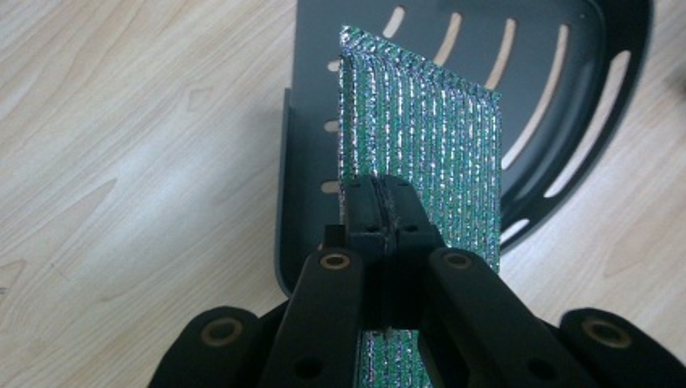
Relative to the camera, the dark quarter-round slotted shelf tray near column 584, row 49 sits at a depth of 9.9 in.
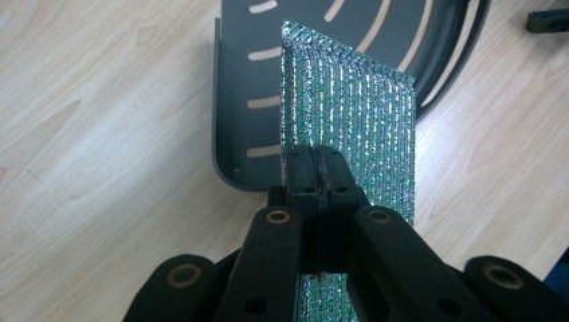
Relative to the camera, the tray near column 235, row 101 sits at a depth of 9.4 in.
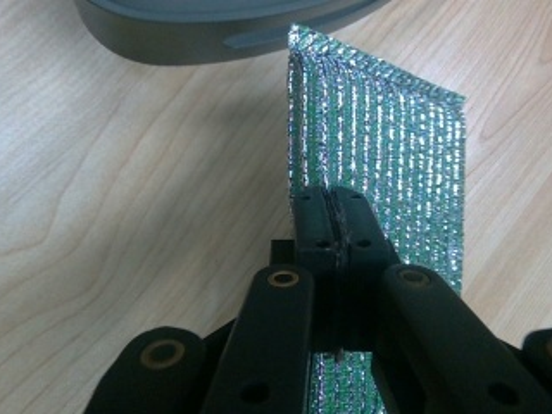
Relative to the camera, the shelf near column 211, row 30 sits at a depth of 4.9 in.
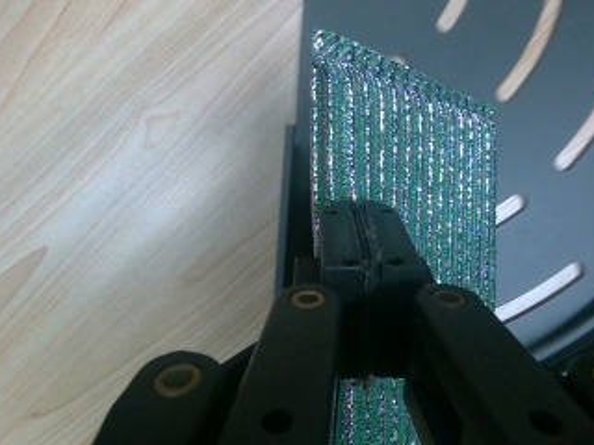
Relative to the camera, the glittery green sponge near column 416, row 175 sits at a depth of 5.6 in.
